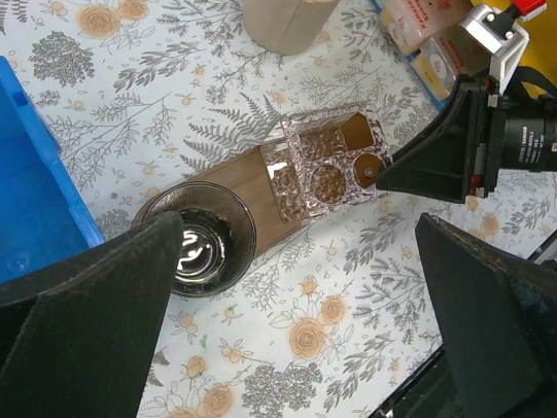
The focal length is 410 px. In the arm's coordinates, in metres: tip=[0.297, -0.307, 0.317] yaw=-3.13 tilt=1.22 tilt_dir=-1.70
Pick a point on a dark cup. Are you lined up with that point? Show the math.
Dark cup: at (219, 240)
Spot straight below the gripper: (216, 266)
Error right in the image: about 0.003 m
Error up in the image: about 0.022 m
Image right, in the arm's axes = (cos(yaw), sin(yaw)) = (cos(-3.13), sin(-3.13)) = (-1.000, -0.012)
Image up, in the arm's axes = (-sin(yaw), cos(yaw)) = (0.012, -1.000)
Move = error right * image right + error up * image up = 0.003 * (-1.000, -0.012) + 0.022 * (0.012, -1.000) = (-0.003, -0.022) m
Target = tip + move = (0.297, -0.307) + (-0.003, -0.022) = (0.294, -0.329) m
Length of the move = sqrt((-0.003)^2 + (-0.022)^2) = 0.022 m
Lined up (within 0.02 m)? 0.022 >= 0.02, so no
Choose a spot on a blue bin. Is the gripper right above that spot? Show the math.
Blue bin: at (38, 222)
Spot straight below the gripper: (216, 266)
Error right in the image: about -0.151 m
Error up in the image: about 0.042 m
Image right, in the arm's axes = (cos(yaw), sin(yaw)) = (cos(-3.13), sin(-3.13)) = (-1.000, -0.012)
Image up, in the arm's axes = (-sin(yaw), cos(yaw)) = (0.012, -1.000)
Move = error right * image right + error up * image up = -0.151 * (-1.000, -0.012) + 0.042 * (0.012, -1.000) = (0.152, -0.040) m
Target = tip + move = (0.297, -0.307) + (0.152, -0.040) = (0.449, -0.347) m
Length of the move = sqrt(0.152^2 + (-0.040)^2) = 0.157 m
Lined up (within 0.02 m)? 0.157 >= 0.02, so no
